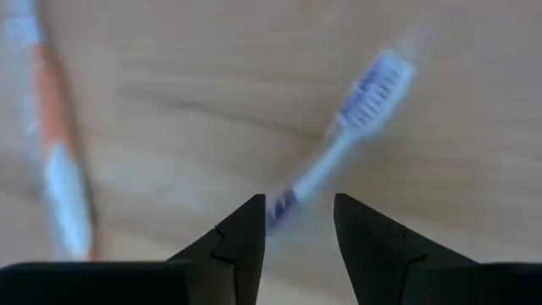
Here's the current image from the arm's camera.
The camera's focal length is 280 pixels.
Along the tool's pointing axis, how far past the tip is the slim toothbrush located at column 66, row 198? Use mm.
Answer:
29
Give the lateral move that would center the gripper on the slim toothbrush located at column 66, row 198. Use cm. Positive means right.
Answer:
-11.8
